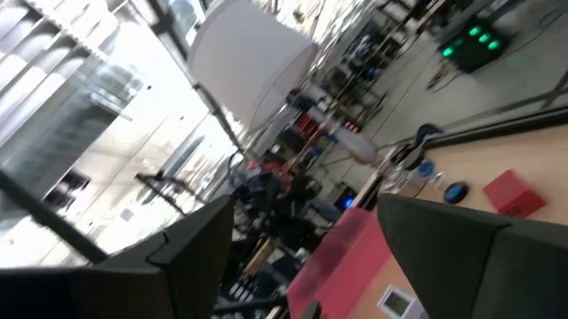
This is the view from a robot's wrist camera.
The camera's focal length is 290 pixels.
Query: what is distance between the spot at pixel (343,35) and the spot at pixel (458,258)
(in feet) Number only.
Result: 16.2
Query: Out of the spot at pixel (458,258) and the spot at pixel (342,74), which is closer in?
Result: spot at pixel (458,258)
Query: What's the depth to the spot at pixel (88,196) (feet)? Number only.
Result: 12.5
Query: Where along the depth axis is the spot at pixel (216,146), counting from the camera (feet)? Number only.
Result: 16.7
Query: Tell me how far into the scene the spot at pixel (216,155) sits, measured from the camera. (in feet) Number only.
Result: 16.7
